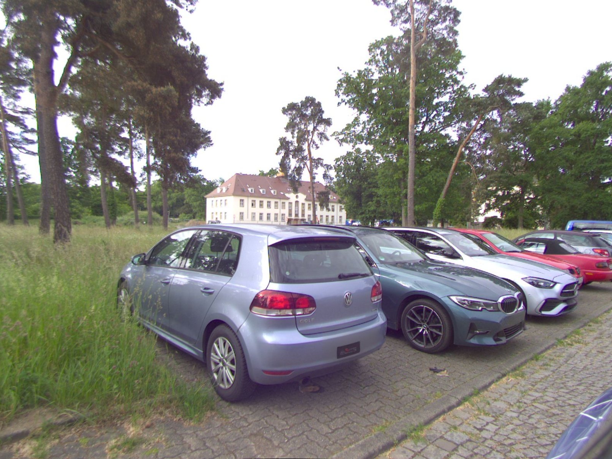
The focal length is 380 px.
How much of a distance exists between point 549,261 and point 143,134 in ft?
31.9

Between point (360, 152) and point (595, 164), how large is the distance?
124 feet

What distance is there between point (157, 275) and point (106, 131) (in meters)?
7.96

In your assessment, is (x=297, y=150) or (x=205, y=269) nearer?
(x=205, y=269)

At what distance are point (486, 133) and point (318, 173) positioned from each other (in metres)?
25.5

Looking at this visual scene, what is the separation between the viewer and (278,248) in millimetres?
3288

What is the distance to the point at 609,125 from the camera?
57.9 metres

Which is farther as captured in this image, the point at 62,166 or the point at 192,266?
the point at 62,166

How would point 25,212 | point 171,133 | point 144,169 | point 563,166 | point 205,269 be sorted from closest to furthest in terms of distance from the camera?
point 205,269 < point 144,169 < point 171,133 < point 25,212 < point 563,166

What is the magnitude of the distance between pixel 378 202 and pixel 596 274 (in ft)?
231

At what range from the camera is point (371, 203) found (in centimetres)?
7601

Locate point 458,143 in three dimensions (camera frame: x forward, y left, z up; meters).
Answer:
(50.27, -19.68, 10.72)

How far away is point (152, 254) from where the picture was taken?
15.4 feet

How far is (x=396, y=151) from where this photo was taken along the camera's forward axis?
4937 cm

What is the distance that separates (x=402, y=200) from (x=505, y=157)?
43.2 ft

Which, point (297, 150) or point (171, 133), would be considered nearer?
point (171, 133)

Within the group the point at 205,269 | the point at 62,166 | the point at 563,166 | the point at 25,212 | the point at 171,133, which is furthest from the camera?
the point at 563,166

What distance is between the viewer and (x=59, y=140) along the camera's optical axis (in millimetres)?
10705

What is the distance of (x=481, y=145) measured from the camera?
163 ft

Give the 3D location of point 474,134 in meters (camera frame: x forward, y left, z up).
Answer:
(50.54, -21.86, 11.91)

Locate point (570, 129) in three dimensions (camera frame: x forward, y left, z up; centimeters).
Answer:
(6316, -4247, 1541)

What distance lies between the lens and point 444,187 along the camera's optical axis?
5004cm

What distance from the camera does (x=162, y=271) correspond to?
14.1 feet
